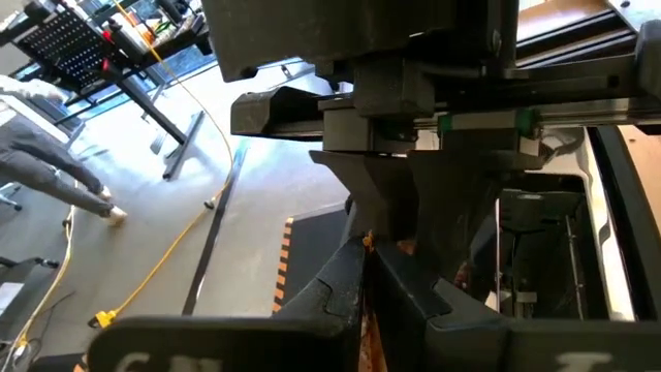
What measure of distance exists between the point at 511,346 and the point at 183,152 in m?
2.864

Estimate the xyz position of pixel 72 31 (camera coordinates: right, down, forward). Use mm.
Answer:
(-1279, -774, 1620)

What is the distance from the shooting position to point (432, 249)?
0.392 ft

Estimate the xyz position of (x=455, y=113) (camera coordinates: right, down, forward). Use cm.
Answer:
(4.1, -2.6, 11.2)

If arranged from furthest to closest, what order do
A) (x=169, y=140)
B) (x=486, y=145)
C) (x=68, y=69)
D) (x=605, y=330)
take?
(x=169, y=140), (x=68, y=69), (x=486, y=145), (x=605, y=330)

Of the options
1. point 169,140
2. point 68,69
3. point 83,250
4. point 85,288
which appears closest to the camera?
point 68,69

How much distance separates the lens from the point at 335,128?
130 millimetres

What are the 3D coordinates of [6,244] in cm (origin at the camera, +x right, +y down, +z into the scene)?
(-289.4, 48.6, 293.0)

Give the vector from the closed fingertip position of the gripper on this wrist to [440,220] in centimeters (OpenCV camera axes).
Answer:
(2.7, -0.8, 0.6)

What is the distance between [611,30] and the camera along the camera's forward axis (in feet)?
1.342

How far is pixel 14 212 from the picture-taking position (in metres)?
3.335

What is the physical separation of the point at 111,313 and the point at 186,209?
0.696 metres

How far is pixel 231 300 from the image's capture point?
150.9cm

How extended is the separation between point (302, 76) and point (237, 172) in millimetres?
900

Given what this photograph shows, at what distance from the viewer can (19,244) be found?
9.267 feet

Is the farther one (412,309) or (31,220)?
(31,220)

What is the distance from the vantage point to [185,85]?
10.622 ft

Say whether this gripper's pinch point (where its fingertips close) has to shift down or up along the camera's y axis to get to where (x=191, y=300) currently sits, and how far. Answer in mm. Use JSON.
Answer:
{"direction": "down", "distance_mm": 521}

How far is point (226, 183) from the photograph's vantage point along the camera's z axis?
2.115 meters

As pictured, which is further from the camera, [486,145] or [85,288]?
[85,288]

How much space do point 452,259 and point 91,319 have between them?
7.614 ft

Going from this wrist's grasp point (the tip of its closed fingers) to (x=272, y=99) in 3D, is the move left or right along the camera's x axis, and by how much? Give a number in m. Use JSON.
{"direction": "left", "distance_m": 0.036}

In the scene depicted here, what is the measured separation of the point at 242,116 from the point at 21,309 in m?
2.984

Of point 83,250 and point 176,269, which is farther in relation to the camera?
point 83,250

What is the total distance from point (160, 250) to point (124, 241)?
43.5cm

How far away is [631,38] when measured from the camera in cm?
38.0

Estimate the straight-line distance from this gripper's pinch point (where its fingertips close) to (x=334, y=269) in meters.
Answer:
0.032
